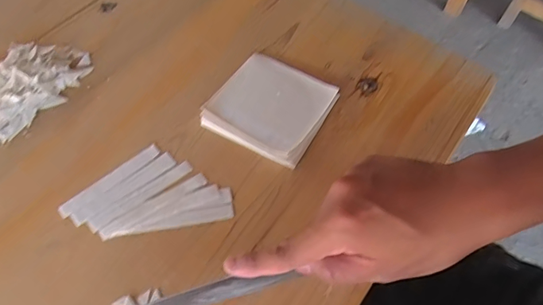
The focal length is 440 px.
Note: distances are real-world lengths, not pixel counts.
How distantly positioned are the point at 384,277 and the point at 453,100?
24.2 cm

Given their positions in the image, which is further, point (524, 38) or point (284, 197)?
point (524, 38)

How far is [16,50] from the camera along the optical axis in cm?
46.6

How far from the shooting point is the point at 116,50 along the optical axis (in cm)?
47.0

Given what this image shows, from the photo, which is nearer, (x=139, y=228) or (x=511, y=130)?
(x=139, y=228)

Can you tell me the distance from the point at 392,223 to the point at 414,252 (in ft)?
0.09

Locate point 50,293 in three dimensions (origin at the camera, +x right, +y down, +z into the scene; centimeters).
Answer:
(-17.4, 11.1, 34.3)

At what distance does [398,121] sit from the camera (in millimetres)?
444

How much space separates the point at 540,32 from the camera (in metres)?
1.55

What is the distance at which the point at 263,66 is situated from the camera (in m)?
0.46

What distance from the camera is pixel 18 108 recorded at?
426mm

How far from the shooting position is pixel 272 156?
0.41 m

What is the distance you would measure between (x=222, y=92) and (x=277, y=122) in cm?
6.5

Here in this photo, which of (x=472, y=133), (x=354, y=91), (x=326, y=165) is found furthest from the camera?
(x=472, y=133)

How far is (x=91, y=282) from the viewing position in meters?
0.35

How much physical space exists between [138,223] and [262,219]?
0.11m

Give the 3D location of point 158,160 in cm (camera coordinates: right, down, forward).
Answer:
(-10.5, 0.7, 40.5)

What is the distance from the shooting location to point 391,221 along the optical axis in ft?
0.91

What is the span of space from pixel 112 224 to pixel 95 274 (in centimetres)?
4.3

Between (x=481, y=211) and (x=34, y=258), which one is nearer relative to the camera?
(x=481, y=211)

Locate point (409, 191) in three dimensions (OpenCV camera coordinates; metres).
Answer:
(0.091, 0.025, 0.286)

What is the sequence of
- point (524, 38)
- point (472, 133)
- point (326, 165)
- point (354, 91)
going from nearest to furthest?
point (326, 165)
point (354, 91)
point (472, 133)
point (524, 38)

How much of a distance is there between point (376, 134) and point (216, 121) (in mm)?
161
